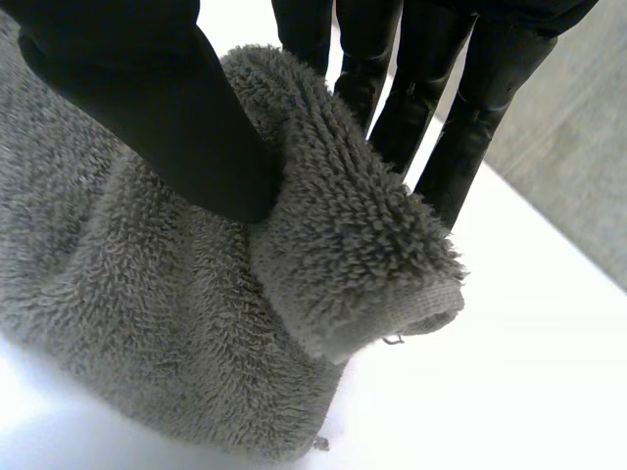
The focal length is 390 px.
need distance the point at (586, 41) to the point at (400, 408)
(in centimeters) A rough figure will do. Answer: 62 cm
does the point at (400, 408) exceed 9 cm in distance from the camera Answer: Yep
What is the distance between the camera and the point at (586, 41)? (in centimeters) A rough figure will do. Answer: 56 cm
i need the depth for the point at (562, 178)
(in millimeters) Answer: 595 mm
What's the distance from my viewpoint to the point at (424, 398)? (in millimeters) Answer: 216 mm
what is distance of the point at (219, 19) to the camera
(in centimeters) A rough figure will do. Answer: 52 cm
